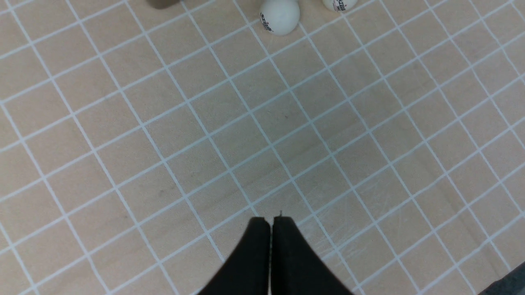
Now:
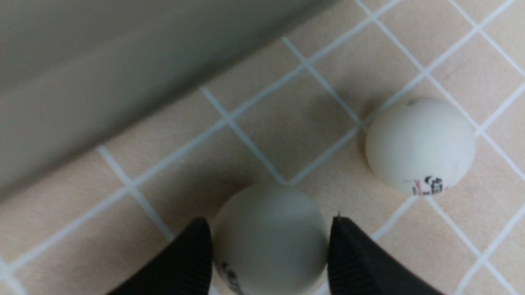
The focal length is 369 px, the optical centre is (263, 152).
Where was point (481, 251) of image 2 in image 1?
[363, 43]
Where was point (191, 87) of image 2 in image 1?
out of view
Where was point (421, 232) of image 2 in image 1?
[338, 31]
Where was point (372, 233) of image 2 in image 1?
[317, 27]
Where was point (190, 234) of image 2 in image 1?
on the gripper
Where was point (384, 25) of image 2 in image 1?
out of view
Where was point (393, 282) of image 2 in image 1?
on the gripper
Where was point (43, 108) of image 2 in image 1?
out of view
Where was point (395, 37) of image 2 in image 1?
out of view
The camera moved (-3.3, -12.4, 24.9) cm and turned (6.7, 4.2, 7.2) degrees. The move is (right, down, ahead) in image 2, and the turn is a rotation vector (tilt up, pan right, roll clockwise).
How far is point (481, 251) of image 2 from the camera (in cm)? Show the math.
In image 1: (363, 43)
Lens distortion: small
Without the rotation = (363, 43) rotated by (-6.7, -4.2, -7.2) degrees = (321, 80)
Disparity in y = 80 - 251 = -171 px
Pixels from centre = 80 - 152 = -72 px
Depth = (focal length * move down - pixels from centre * move ahead) / disparity = (369 * (-12.4) - (-72) * 24.9) / (-171) = (-4575.6 - (-1792.8)) / (-171) = -2782.8 / (-171) = 16.3 cm
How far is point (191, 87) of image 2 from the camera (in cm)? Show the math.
In image 1: out of view, so can't triangulate
Depth by eye: about 16.3 cm
